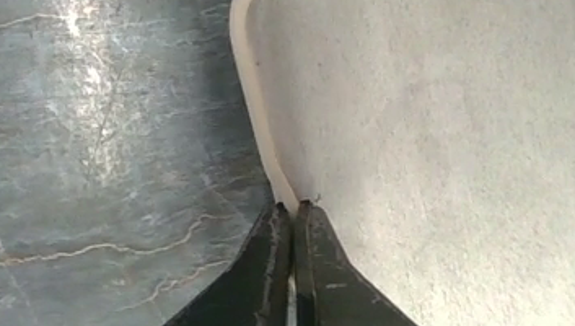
Could you estimate how far the point at (370, 196) is from the camera? Answer: 0.156m
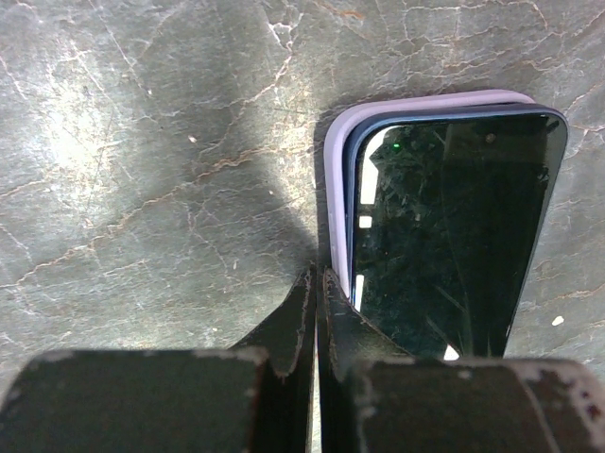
Could you estimate how far the point at (479, 226) is from the camera? Answer: 0.137m
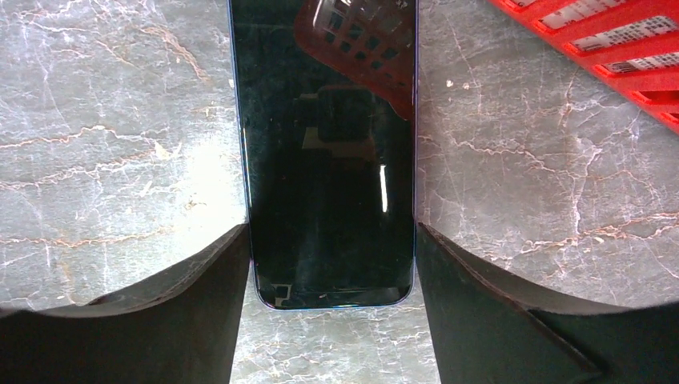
Could you estimate how far the point at (334, 194) is from the camera? Answer: 0.145m
